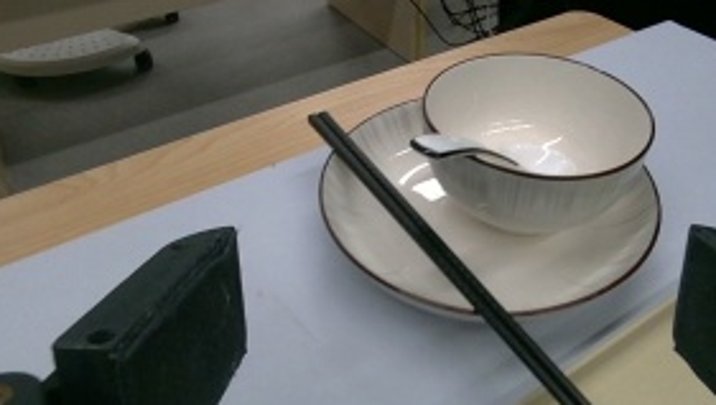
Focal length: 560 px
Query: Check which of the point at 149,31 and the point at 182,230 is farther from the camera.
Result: the point at 149,31
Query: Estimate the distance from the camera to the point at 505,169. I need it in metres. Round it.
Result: 0.24 m
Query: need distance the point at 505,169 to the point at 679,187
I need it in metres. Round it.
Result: 0.16 m
